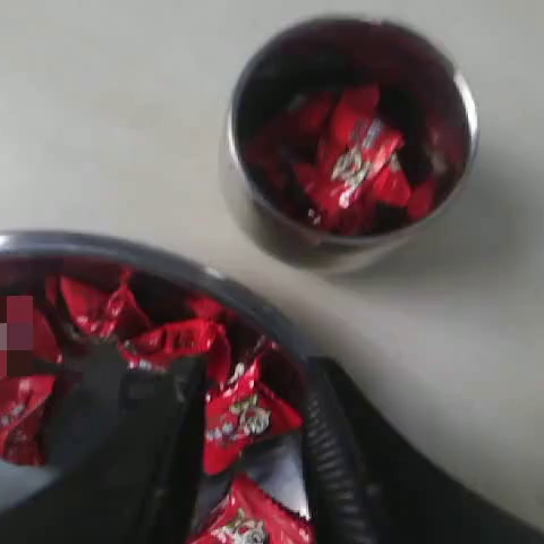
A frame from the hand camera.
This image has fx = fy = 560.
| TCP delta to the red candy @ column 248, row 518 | Left: 0.3cm, down: 7.9cm, forward: 4.4cm. |
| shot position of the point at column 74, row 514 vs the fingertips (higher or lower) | Lower. |
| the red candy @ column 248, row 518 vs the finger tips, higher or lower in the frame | Lower. |
